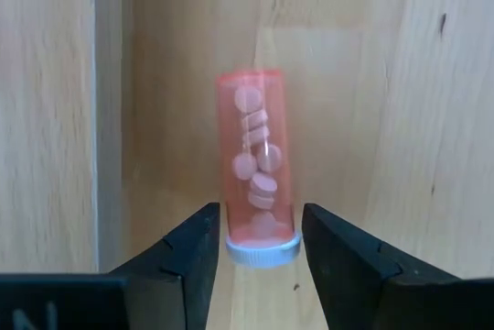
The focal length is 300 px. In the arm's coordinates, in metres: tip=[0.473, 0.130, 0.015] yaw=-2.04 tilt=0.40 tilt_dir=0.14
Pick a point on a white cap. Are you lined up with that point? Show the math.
White cap: at (263, 249)
Going straight down, the gripper lands at: (263, 218)
Error right in the image ≈ 0.002 m
Error up in the image ≈ -0.008 m
Image right, in the arm's axes = (cos(yaw), sin(yaw)) = (cos(-2.04), sin(-2.04)) = (-0.452, -0.892)
Image up, in the arm's axes = (-sin(yaw), cos(yaw)) = (0.892, -0.452)
Move = error right · image right + error up · image up = 0.002 · (-0.452, -0.892) + (-0.008) · (0.892, -0.452) = (-0.008, 0.002) m
Goal = tip + move = (0.473, 0.130) + (-0.008, 0.002) = (0.465, 0.132) m
Distance to move = √((-0.008)² + 0.002²) = 0.008 m
Lined up (within 0.02 m)? 0.008 < 0.02, so yes
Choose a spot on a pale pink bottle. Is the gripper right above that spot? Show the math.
Pale pink bottle: at (255, 165)
Going straight down, the gripper lands at: (263, 218)
Error right in the image ≈ -0.002 m
Error up in the image ≈ 0.020 m
Image right, in the arm's axes = (cos(yaw), sin(yaw)) = (cos(-2.04), sin(-2.04)) = (-0.452, -0.892)
Image up, in the arm's axes = (-sin(yaw), cos(yaw)) = (0.892, -0.452)
Move = error right · image right + error up · image up = -0.002 · (-0.452, -0.892) + 0.020 · (0.892, -0.452) = (0.019, -0.007) m
Goal = tip + move = (0.473, 0.130) + (0.019, -0.007) = (0.492, 0.123) m
Distance to move = √(0.019² + (-0.007)²) = 0.02025 m
Lined up (within 0.02 m)? 0.02025 ≥ 0.02, so no
